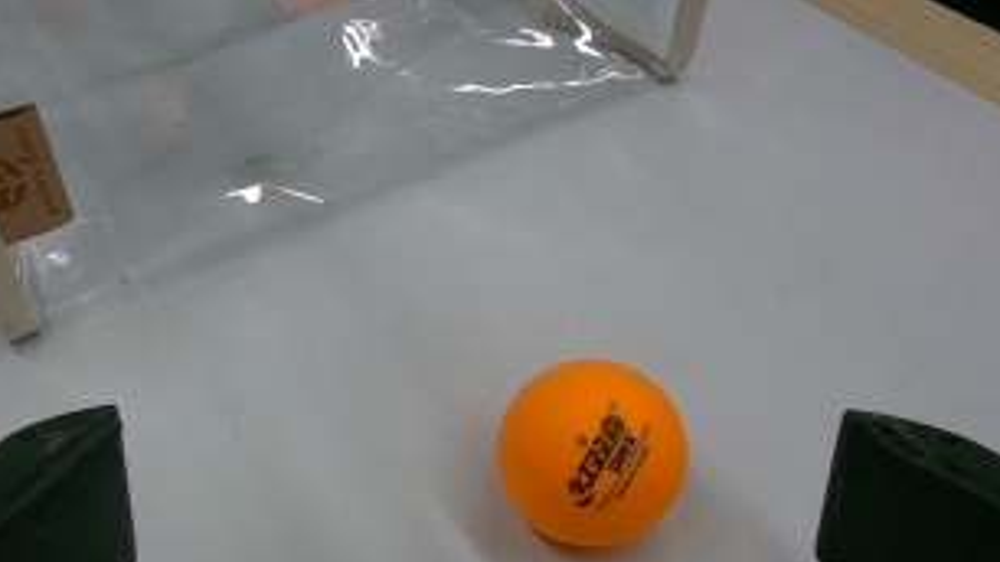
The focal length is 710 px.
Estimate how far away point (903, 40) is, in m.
0.324
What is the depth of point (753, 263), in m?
0.212
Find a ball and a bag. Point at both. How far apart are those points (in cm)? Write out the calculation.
Ball: at (589, 439), depth ≈ 13.5 cm
Bag: at (132, 129), depth ≈ 24.4 cm
Offset across the image ≈ 16.4 cm
Depth offset = 24.4 − 13.5 = 10.9 cm
Straight-line distance = √(offset across the image² + depth offset²) = √(16.4² + 10.9²) = 19.7 cm
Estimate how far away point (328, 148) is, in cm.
23.9
